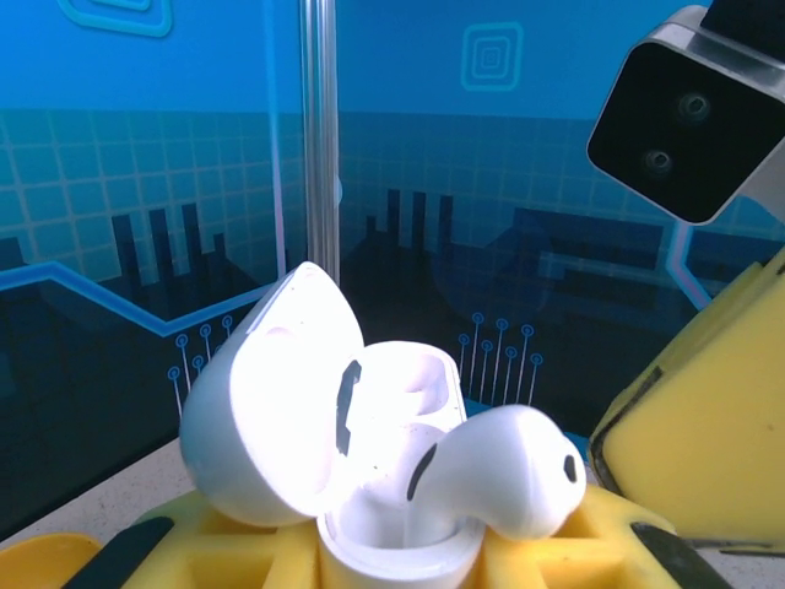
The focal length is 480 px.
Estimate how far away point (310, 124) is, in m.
0.708
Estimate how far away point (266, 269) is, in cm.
71.5
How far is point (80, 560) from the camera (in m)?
0.382
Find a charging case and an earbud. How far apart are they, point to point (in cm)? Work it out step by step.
Charging case: at (309, 423), depth: about 6.2 cm
Earbud: at (505, 469), depth: about 4.9 cm
Offset across the image: about 2.3 cm
Depth offset = 6.2 - 4.9 = 1.3 cm
Distance = sqrt(offset across the image^2 + depth offset^2) = sqrt(2.3^2 + 1.3^2) = 2.6 cm
